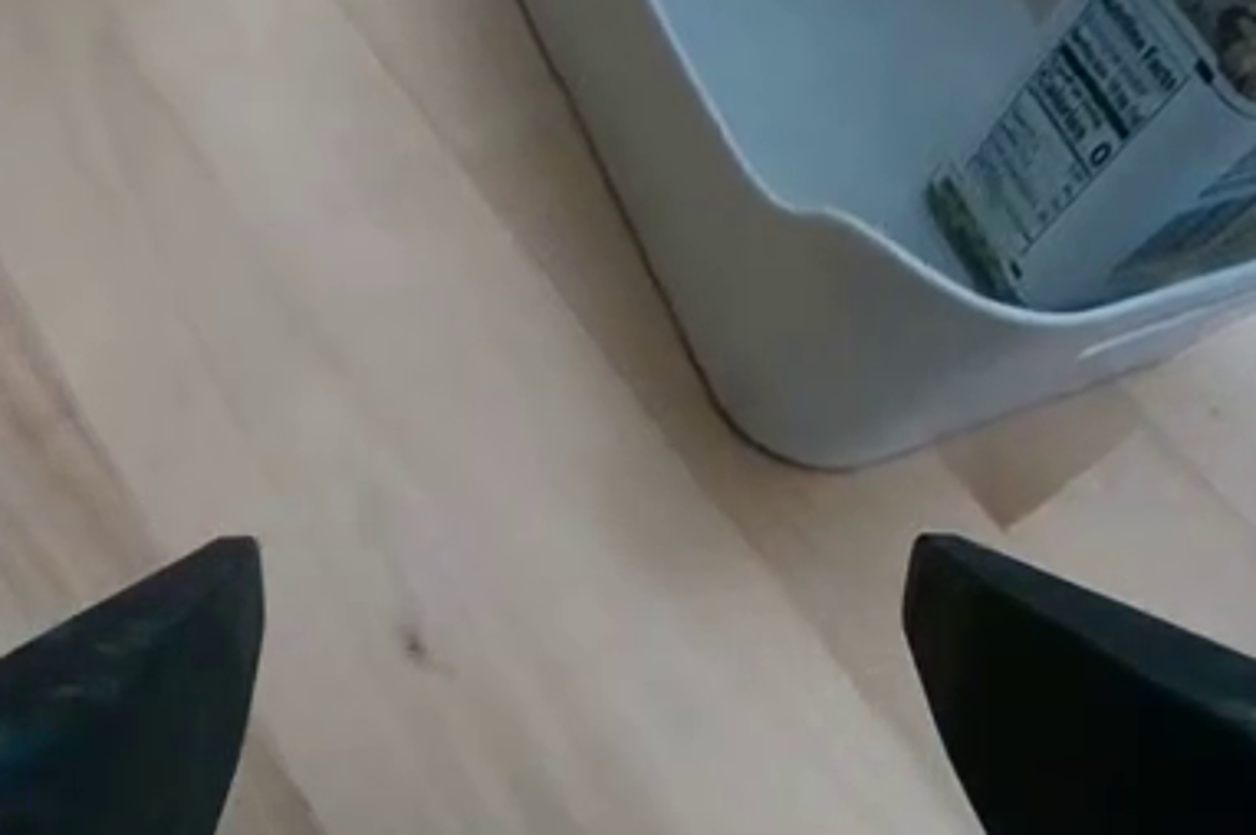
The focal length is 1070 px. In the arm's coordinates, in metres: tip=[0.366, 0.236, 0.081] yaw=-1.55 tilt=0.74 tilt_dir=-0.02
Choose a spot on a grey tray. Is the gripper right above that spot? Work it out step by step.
Grey tray: pixel (935, 307)
Where the gripper would land: (542, 695)
Offset right in the picture ≈ 0.048 m
Offset up in the picture ≈ 0.042 m
Picture right, in the arm's axes = (cos(yaw), sin(yaw)) = (cos(-1.55), sin(-1.55)) = (0.021, -1.000)
Picture up, in the arm's axes = (-sin(yaw), cos(yaw)) = (1.000, 0.021)
Move = offset right · picture right + offset up · picture up = 0.048 · (0.021, -1.000) + 0.042 · (1.000, 0.021) = (0.043, -0.047) m
Goal = tip + move = (0.366, 0.236) + (0.043, -0.047) = (0.409, 0.189) m
Length of the move = √(0.043² + (-0.047)²) = 0.064 m
Lined up (within 0.02 m)? 0.064 ≥ 0.02, so no
